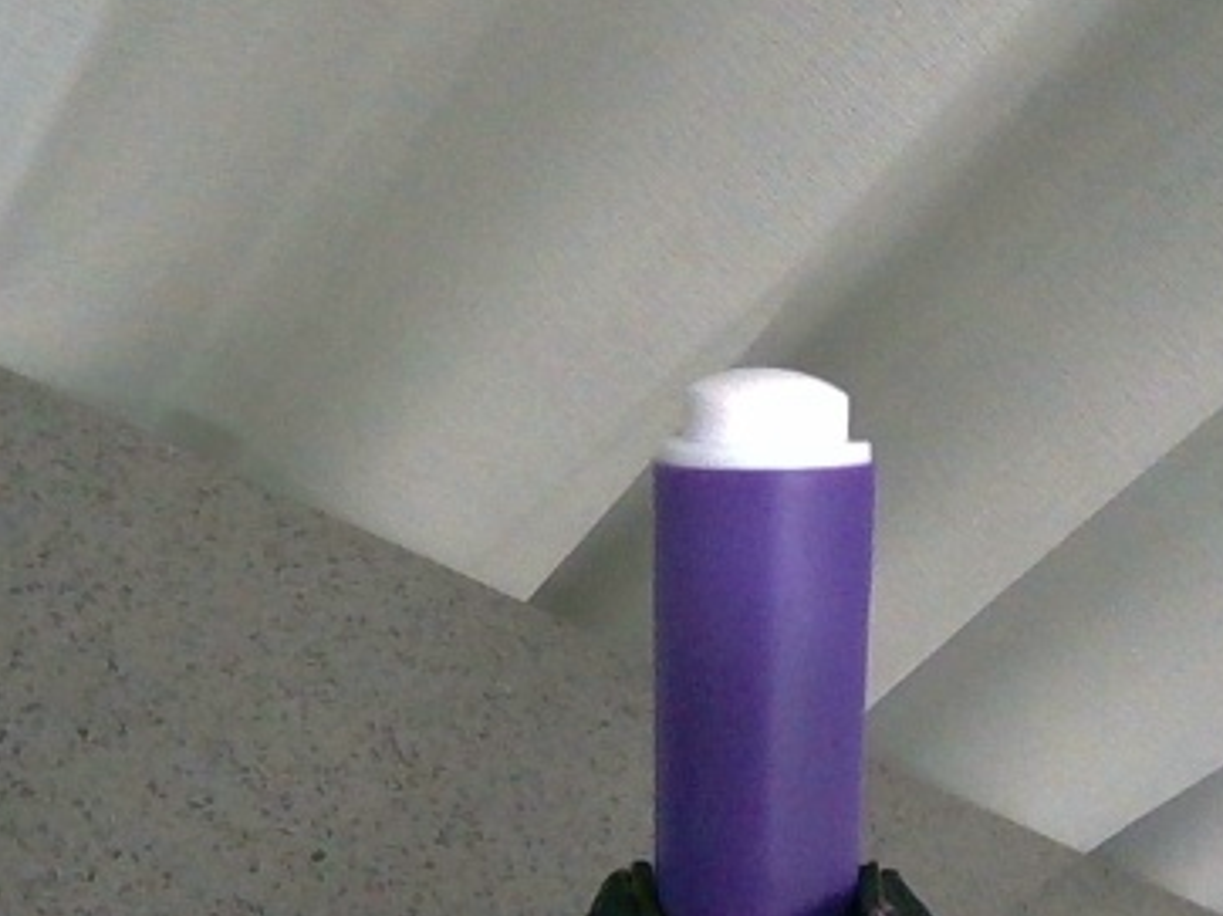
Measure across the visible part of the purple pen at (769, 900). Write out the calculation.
True size ≈ 1.3 cm
Edges: (663, 900), (853, 900)
Size in pixels = 853 - 663 = 190 px
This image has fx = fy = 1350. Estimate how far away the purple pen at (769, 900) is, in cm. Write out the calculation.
Depth = focal length · true size / size in pixels = 1350 · 1.3 / 190 = 9.2 cm
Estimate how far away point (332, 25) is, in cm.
30.9
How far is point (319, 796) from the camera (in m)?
0.313
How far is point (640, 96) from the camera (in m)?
0.328
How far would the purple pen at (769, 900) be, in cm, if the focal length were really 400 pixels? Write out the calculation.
Depth = focal length · true size / size in pixels = 400 · 1.3 / 190 = 2.7 cm
